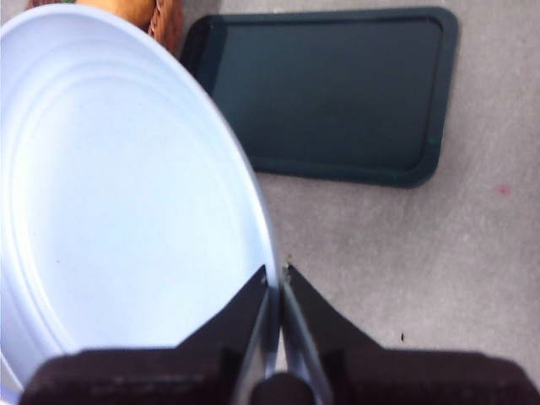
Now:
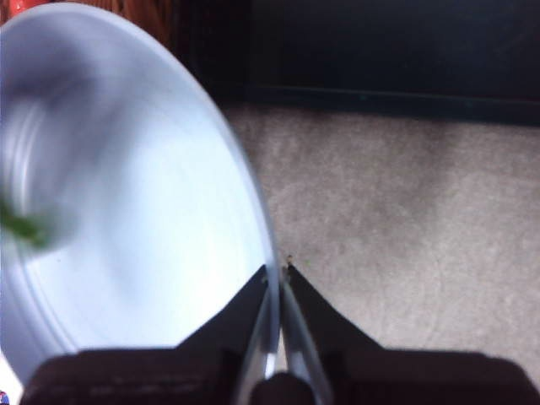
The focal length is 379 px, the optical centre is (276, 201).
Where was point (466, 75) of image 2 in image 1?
[322, 155]
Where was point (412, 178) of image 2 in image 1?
[296, 207]
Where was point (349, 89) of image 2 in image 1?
[265, 158]
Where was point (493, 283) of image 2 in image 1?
[336, 265]
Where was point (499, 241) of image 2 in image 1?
[339, 241]
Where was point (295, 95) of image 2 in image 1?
hidden
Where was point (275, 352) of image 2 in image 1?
moved
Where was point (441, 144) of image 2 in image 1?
[311, 189]
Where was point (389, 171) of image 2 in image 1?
[284, 204]
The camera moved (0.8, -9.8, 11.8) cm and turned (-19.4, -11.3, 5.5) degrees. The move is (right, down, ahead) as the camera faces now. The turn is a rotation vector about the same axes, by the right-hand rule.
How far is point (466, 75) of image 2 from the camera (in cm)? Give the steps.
In image 1: (322, 155)
Lens distortion: small
With the camera's turn undone = (322, 155) rotated by (19.4, 11.3, -5.5) degrees = (399, -2)
Parallax in y = -2 - 75 = -77 px
Pixels from centre = -2 - 201 = -203 px
Depth = (focal length × move down - pixels from centre × move ahead) / parallax = (379 × (-9.8) - (-203) × 11.8) / (-77) = (-3714.2 - (-2395.4)) / (-77) = -1318.8 / (-77) = 17.1 cm
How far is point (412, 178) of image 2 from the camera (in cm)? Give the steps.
In image 1: (296, 207)
Lens distortion: small
With the camera's turn undone = (296, 207) rotated by (19.4, 11.3, -5.5) degrees = (371, 66)
Parallax in y = 66 - 178 = -112 px
Pixels from centre = 66 - 201 = -135 px
Depth = (focal length × move down - pixels from centre × move ahead) / parallax = (379 × (-9.8) - (-135) × 11.8) / (-112) = (-3714.2 - (-1593)) / (-112) = -2121.2 / (-112) = 18.9 cm
